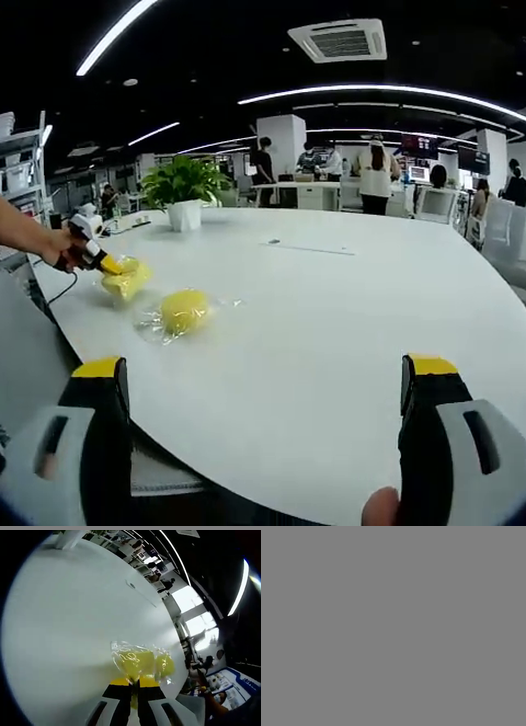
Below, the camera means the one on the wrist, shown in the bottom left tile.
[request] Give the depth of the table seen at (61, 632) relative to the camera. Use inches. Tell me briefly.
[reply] 3.9 inches, roughly.
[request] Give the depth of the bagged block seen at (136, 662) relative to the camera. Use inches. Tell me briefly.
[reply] 4.6 inches, roughly.
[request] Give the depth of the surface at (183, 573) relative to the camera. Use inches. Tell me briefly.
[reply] 132.8 inches, roughly.
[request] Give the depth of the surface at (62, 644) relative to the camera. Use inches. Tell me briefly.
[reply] 3.8 inches, roughly.
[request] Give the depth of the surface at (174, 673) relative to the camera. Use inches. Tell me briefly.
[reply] 15.3 inches, roughly.
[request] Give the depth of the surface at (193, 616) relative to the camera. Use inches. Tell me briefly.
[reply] 139.7 inches, roughly.
